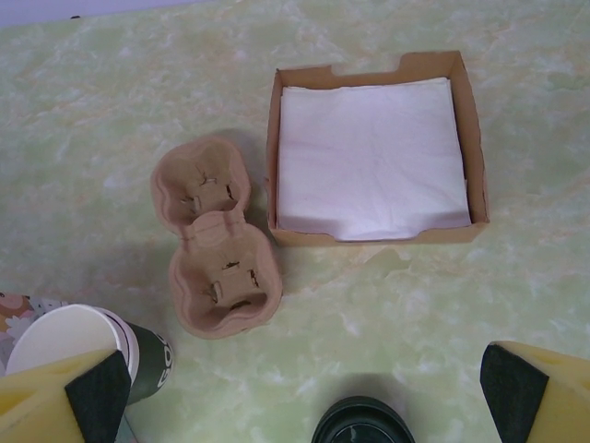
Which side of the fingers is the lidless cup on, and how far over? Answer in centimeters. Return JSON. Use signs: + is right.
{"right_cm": -18.4}
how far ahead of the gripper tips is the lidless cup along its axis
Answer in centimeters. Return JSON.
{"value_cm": 14.7}
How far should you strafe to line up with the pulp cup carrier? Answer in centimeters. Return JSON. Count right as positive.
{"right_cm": -8.3}
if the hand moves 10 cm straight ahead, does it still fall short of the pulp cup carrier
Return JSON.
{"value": true}
